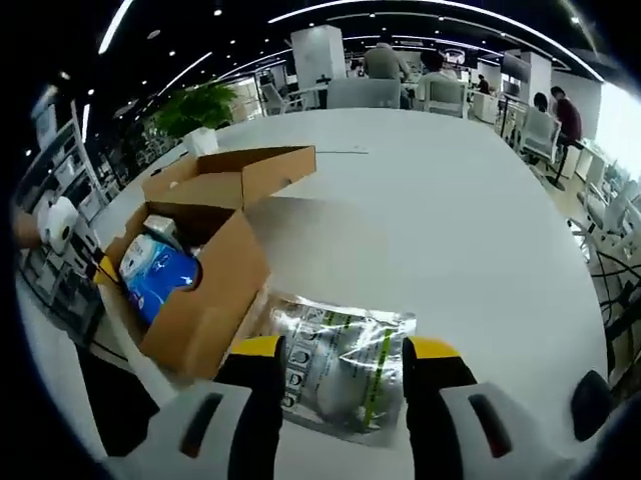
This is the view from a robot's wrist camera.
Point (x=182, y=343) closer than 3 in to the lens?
no
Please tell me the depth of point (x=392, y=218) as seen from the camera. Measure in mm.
284
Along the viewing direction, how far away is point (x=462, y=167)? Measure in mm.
377
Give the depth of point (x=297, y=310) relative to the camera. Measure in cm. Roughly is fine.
20
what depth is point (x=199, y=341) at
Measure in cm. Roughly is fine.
14
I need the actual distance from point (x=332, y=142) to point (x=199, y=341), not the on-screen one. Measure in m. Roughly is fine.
0.55
